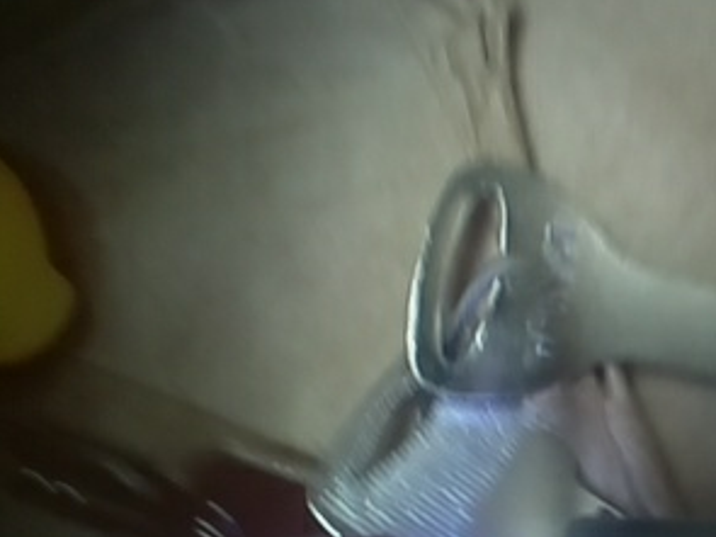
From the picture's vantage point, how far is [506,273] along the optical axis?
8.0cm

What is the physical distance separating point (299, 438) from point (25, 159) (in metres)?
0.046

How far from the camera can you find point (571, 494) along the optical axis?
0.075 meters

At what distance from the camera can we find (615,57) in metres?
0.084

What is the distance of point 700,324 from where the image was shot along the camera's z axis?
0.078 meters

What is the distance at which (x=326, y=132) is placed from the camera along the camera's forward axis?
0.295ft

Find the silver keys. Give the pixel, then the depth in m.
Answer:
[523,372], 0.078 m

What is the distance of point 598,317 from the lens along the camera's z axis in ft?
0.259

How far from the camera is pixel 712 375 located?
7.7 centimetres

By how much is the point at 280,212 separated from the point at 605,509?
0.153ft

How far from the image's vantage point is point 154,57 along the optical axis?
95 millimetres

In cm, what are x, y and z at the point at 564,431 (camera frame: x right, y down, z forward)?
(2.0, 1.6, 7.7)

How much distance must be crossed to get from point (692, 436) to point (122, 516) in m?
0.063

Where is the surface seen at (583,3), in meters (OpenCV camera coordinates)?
(0.024, -0.029, 0.085)
